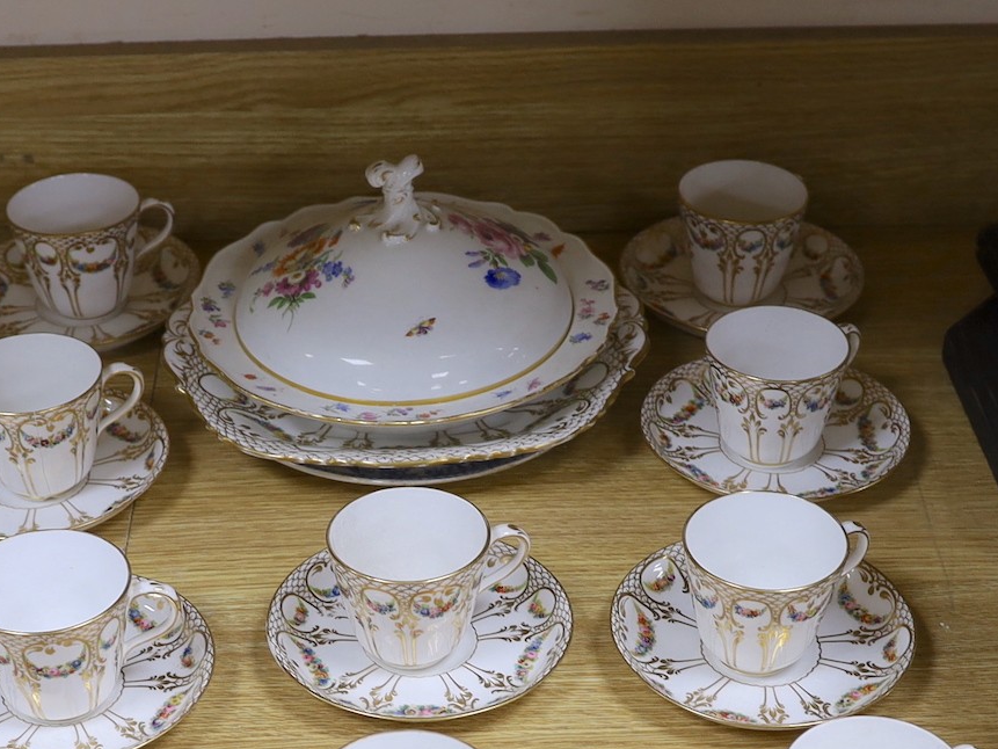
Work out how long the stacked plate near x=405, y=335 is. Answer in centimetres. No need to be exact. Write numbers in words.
Twenty-three centimetres
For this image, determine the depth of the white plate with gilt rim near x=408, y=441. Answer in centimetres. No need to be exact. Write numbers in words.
One hundred twenty-one centimetres
